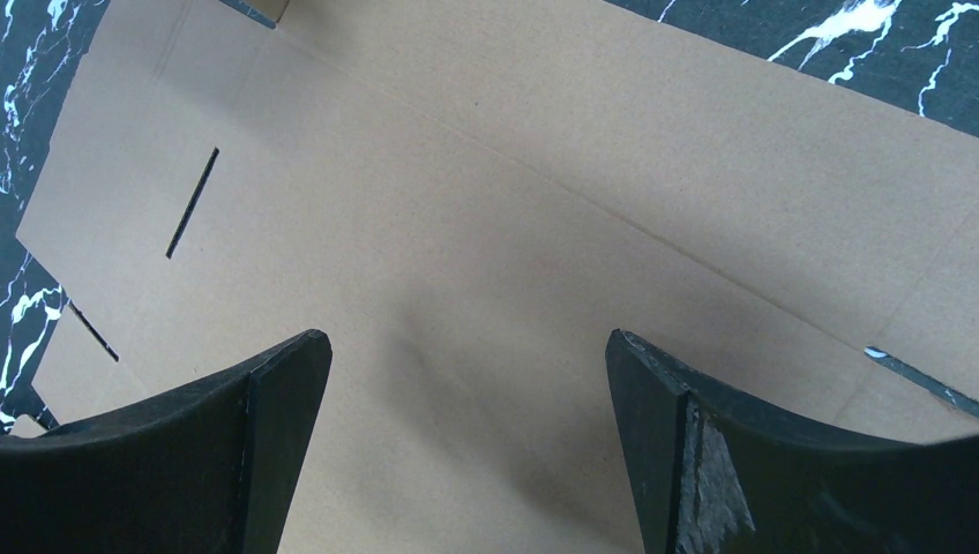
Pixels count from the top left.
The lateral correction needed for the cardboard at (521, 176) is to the right.
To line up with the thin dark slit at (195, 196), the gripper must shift left.
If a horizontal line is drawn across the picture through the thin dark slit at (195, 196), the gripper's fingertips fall below it.
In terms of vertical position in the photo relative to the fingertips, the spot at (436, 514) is further down.
